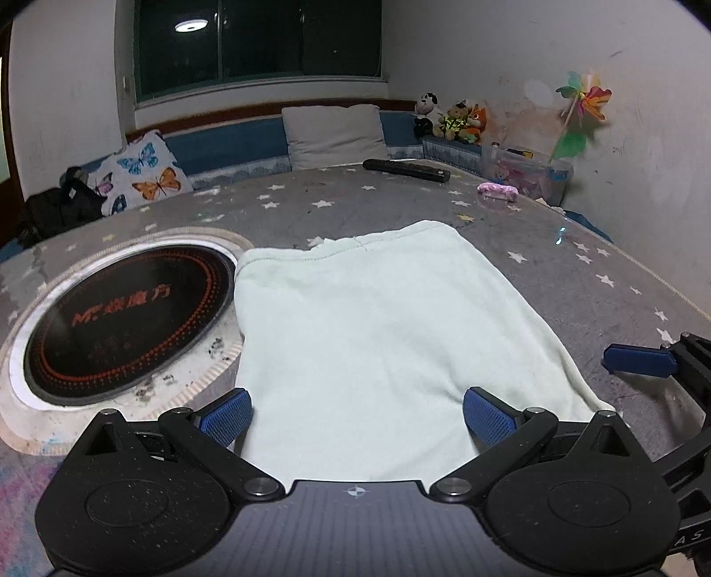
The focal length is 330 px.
Any pale mint garment in view?
Yes
At which pixel can you see a butterfly-print pillow, and how far away, in cm?
(141, 173), 123cm
Give me the range from the camera to the black cooktop located at (129, 319). [cm] Round it. Use a full sentence.
The distance between the camera and the black cooktop located at (129, 319) comes out to 23cm.
